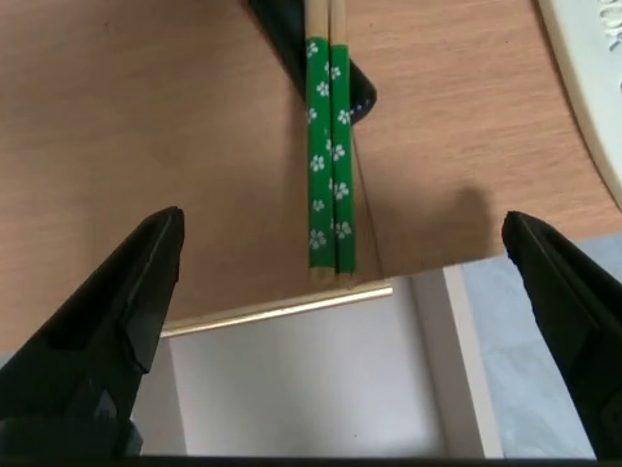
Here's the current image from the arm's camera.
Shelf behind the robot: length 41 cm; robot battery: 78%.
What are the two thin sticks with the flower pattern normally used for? They look like chopsticks, which are normally used for picking up and eating food.
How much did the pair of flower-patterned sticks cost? I can't tell what they cost from the photo.
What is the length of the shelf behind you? The shelf behind me is 41 cm long.
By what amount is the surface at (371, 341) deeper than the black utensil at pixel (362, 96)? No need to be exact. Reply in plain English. About 36 cm further away.
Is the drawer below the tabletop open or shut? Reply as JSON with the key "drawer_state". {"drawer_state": "open"}
